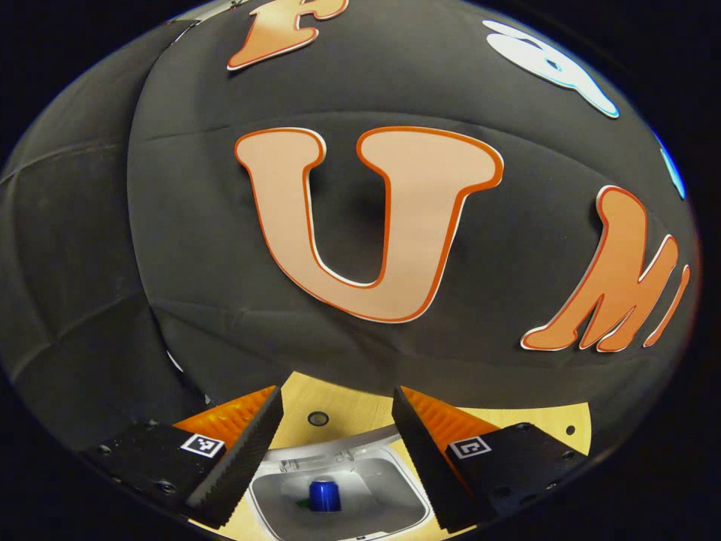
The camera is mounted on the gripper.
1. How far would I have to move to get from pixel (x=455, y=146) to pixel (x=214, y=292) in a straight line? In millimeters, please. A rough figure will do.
470 millimeters
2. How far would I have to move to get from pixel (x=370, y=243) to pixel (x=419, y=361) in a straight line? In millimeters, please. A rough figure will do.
275 millimeters
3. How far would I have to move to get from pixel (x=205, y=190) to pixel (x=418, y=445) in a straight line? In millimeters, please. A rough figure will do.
425 millimeters
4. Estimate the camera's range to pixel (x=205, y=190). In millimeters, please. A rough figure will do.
304 millimeters
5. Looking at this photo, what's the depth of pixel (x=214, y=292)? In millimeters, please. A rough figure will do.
405 millimeters
